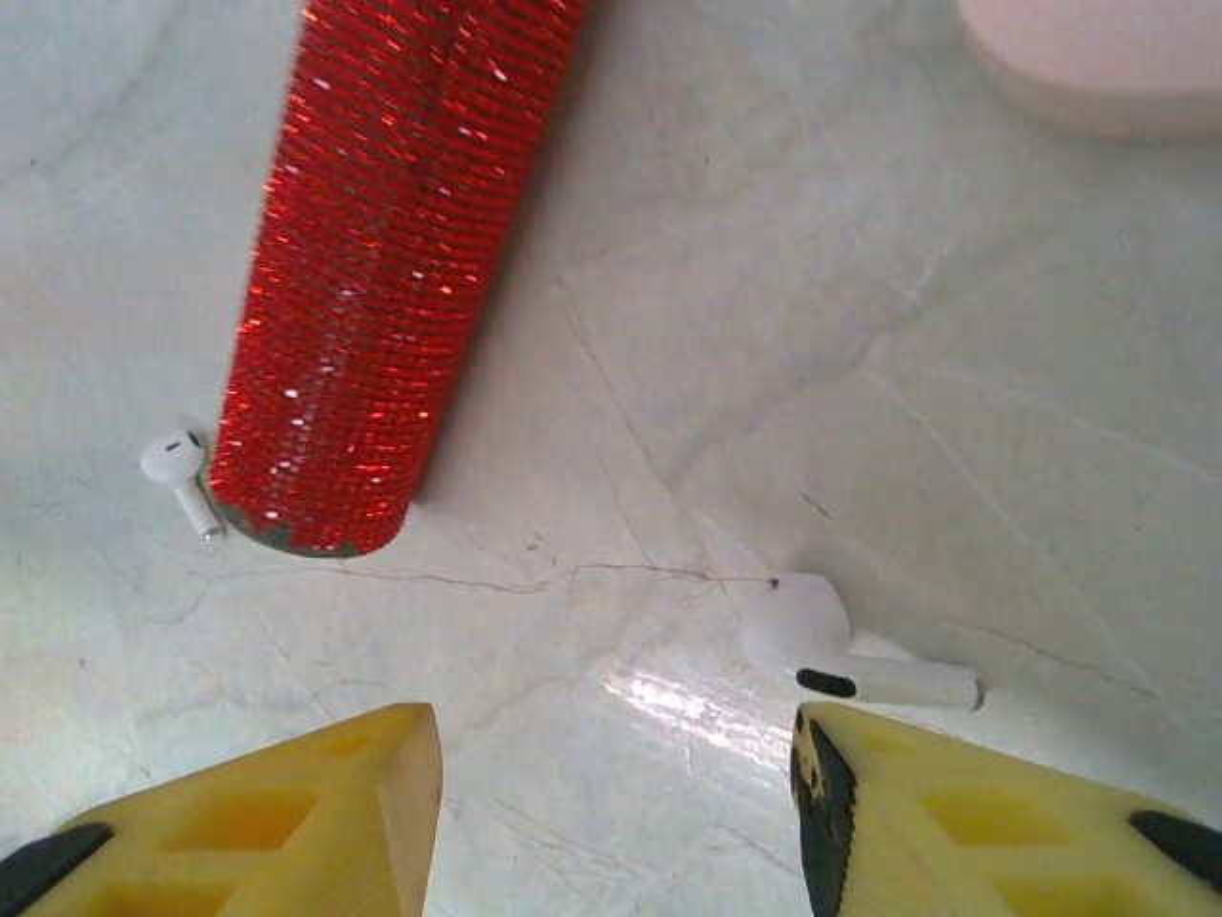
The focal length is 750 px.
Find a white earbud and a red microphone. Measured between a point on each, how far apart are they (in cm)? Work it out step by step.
White earbud: pixel (841, 646), depth ~ 11.2 cm
Red microphone: pixel (392, 249), depth ~ 11.5 cm
Difference in the image plane ~ 9.1 cm
Depth difference = 11.5 - 11.2 = 0.3 cm
Total distance = sqrt(difference in the image plane**2 + depth difference**2) = sqrt(9.1**2 + 0.3**2) = 9.1 cm
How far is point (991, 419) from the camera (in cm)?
9.9
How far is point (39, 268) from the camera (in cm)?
26.1
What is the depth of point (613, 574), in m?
0.137
